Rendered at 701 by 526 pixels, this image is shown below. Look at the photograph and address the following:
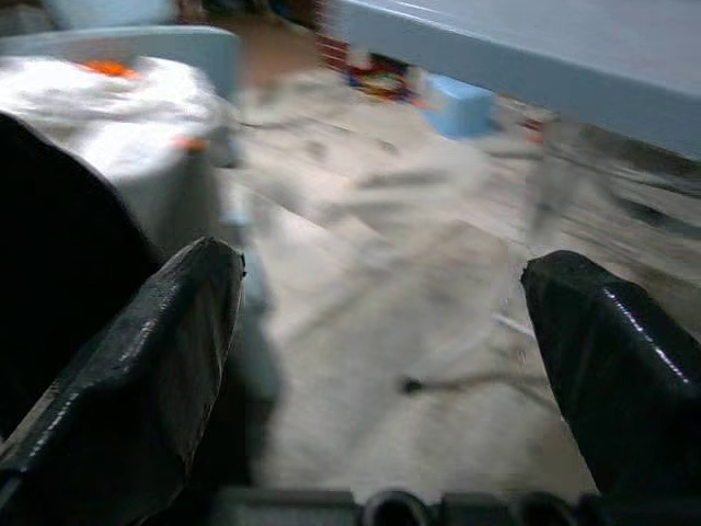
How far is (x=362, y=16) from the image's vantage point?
44.0cm

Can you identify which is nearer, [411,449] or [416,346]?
[411,449]

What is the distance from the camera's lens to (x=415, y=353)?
999 mm

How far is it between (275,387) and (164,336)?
34.62 inches

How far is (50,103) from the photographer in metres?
0.513

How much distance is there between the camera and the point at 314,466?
0.827 meters

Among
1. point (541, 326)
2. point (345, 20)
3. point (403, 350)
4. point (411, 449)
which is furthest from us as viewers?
point (403, 350)

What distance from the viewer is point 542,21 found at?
1.361ft

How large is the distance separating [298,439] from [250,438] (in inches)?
3.65

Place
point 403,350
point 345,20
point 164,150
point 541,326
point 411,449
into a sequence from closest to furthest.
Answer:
1. point 541,326
2. point 345,20
3. point 164,150
4. point 411,449
5. point 403,350

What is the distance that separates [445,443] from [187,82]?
0.767 m

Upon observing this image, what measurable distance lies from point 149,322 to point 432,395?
0.923 metres

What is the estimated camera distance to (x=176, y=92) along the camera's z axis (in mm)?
633

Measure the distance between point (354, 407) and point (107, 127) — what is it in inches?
25.91

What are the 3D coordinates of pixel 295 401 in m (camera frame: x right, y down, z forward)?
(-0.111, 0.290, 0.916)

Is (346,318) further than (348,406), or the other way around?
(346,318)

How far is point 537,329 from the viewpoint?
96mm

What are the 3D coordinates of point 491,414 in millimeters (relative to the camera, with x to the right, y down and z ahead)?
(282, 309, 893)

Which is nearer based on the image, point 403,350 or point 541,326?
point 541,326

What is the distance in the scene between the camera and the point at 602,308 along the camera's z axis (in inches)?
2.87

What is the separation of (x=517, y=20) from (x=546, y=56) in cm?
9.4

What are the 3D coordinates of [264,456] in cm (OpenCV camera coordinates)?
(-15.9, 36.8, 83.8)

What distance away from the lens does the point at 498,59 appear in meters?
0.371
